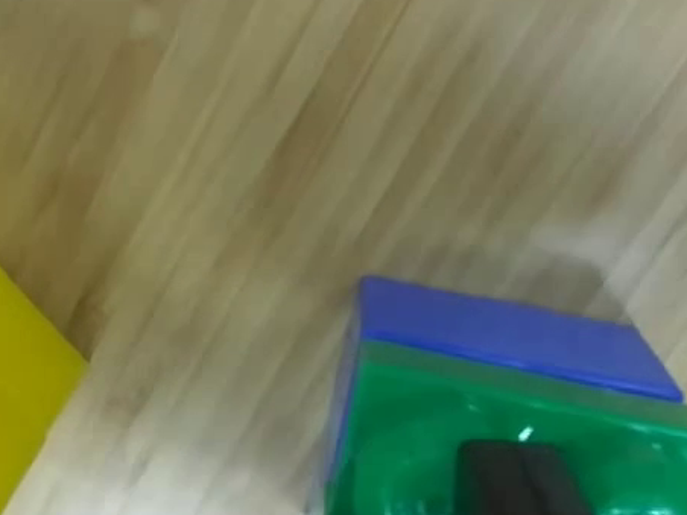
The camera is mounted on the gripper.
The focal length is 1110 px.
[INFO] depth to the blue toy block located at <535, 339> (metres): 0.217
